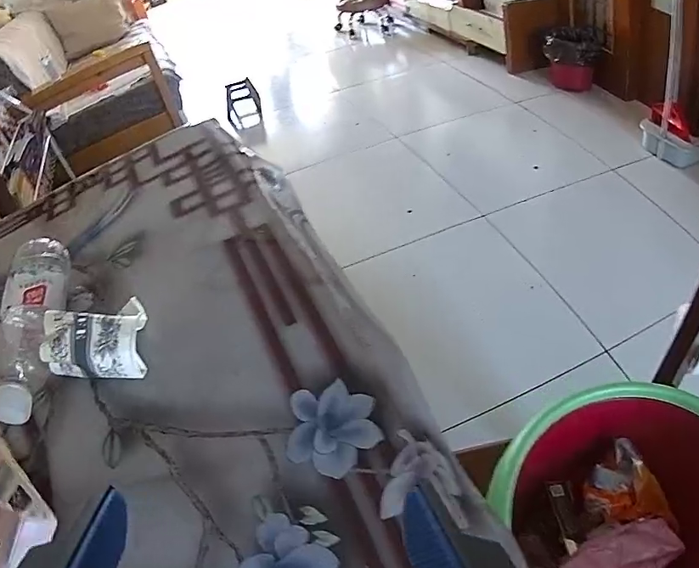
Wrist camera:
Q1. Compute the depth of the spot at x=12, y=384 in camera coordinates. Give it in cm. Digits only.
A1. 32.9

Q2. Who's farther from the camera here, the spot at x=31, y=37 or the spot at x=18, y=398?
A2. spot at x=31, y=37

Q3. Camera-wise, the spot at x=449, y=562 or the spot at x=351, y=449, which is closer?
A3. spot at x=449, y=562

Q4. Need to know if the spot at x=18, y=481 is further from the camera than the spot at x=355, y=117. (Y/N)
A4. N

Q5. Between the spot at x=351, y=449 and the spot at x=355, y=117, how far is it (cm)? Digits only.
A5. 208.2

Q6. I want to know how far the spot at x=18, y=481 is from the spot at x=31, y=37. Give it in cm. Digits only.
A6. 268.9

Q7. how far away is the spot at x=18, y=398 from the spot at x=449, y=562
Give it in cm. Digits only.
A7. 35.7

